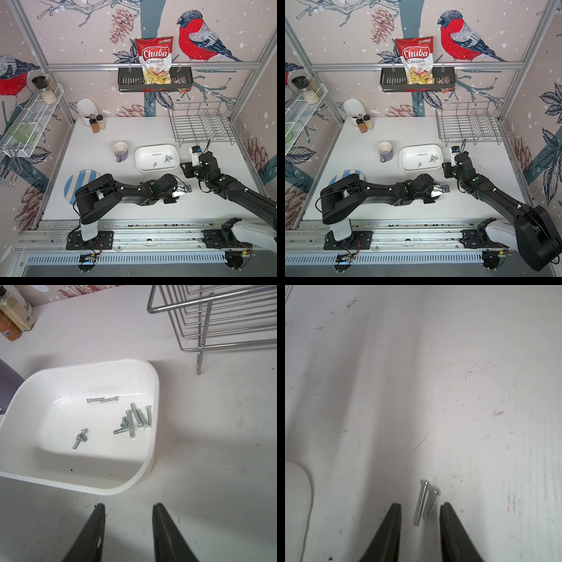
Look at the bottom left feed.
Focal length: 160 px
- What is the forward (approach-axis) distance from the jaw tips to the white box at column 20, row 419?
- 7 in
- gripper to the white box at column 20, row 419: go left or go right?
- Left
